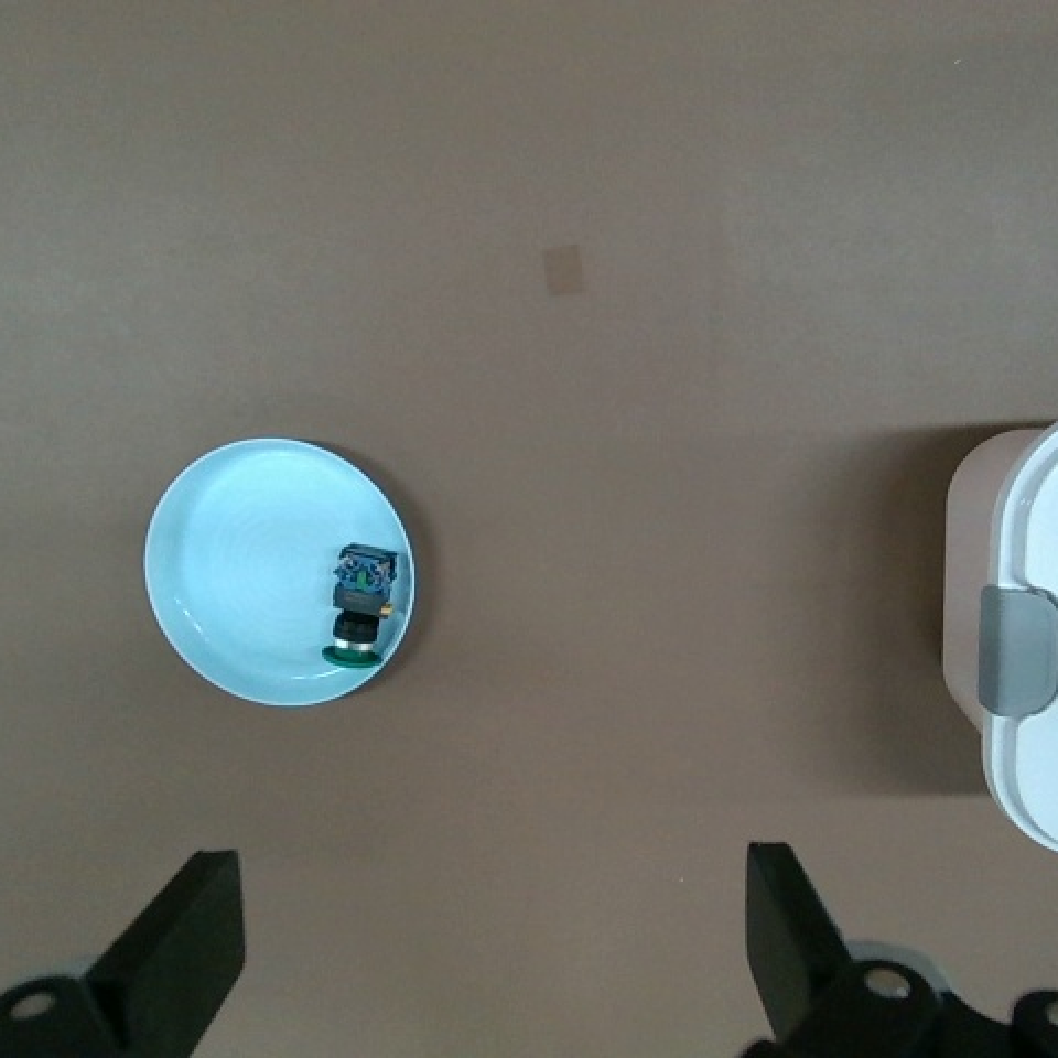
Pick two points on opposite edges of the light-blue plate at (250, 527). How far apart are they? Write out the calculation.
Real span: about 18.3 cm
Opposite edges: (279, 439), (279, 704)
Span in the image = 704 - 439 = 265 px
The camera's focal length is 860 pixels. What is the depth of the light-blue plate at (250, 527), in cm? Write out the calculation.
Distance from the camera = focal length * real span / span in the image = 860 * 18.3 / 265 = 59.4 cm
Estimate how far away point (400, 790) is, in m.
0.616
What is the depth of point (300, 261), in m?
0.551
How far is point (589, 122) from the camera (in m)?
0.525
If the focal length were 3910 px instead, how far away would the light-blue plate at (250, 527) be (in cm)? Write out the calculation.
Distance from the camera = focal length * real span / span in the image = 3910 * 18.3 / 265 = 270.0 cm
